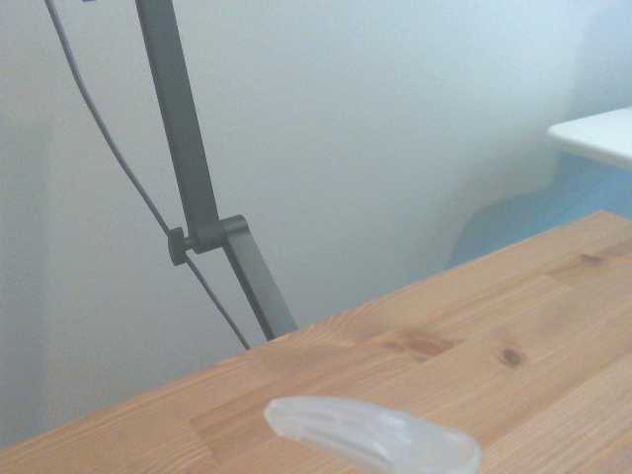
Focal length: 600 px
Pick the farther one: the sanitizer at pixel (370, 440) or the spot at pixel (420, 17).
spot at pixel (420, 17)
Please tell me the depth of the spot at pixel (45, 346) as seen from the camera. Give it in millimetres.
745
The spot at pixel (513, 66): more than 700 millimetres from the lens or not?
Yep
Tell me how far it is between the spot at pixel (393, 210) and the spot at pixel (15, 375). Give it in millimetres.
614
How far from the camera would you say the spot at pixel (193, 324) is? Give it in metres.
0.865
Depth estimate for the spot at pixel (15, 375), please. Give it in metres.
0.739
